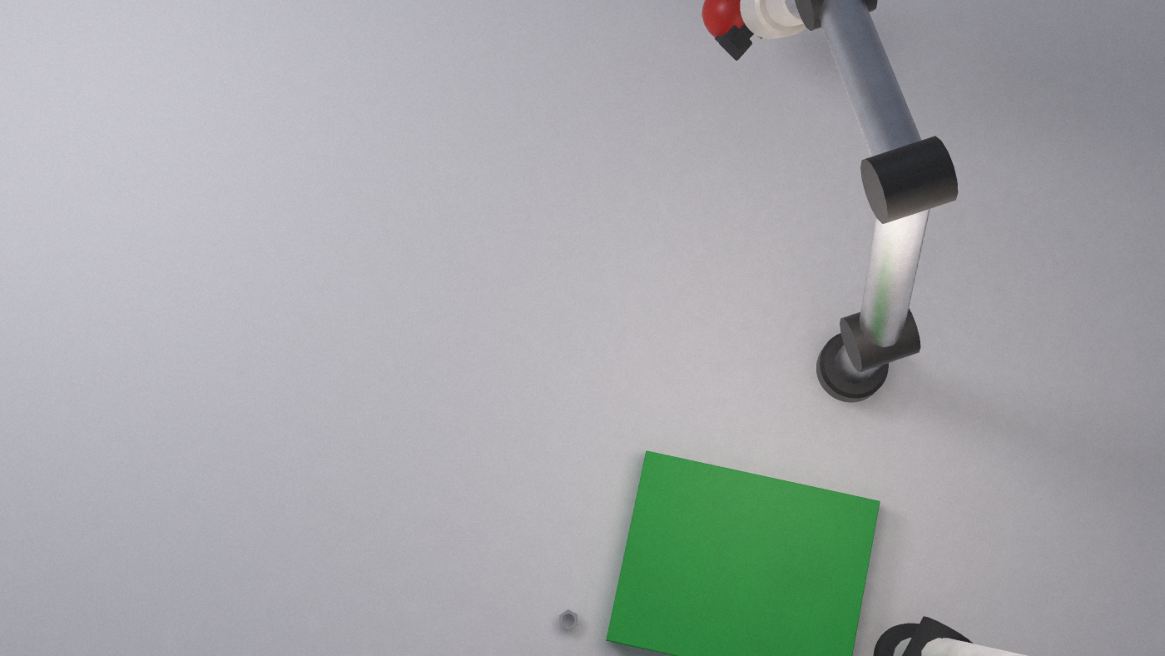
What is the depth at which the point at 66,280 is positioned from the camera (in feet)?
5.889

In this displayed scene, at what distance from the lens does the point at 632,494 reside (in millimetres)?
1747

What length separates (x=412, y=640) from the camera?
5.628 ft

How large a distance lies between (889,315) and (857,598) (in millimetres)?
351

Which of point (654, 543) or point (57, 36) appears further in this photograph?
point (57, 36)

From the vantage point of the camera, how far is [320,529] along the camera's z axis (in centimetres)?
173.9

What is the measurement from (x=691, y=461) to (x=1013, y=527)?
35.0cm

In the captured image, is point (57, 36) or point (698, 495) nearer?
point (698, 495)

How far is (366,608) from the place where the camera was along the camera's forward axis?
172.2 cm

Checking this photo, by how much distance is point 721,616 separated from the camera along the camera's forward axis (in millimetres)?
1697

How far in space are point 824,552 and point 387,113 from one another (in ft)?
2.231

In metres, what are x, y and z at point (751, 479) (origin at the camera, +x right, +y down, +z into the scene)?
(0.178, 0.160, 1.726)

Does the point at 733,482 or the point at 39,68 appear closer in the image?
the point at 733,482

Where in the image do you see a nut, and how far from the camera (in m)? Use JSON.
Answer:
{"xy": [568, 627], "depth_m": 1.708}

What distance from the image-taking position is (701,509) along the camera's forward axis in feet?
5.641

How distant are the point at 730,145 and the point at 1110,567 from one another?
24.03 inches

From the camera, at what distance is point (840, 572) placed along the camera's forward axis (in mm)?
1706

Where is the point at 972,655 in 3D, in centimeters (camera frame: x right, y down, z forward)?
(34.7, 29.1, 145.6)
